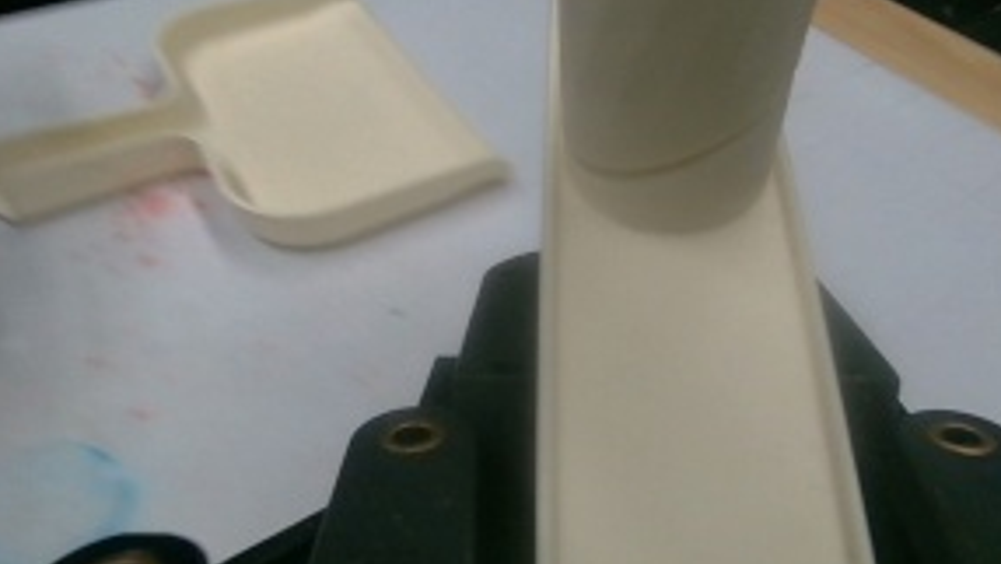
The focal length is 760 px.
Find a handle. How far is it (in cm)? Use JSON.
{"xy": [40, 173], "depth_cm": 27.9}
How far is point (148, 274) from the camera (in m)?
0.269
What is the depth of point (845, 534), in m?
0.068
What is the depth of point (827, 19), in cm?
43.2
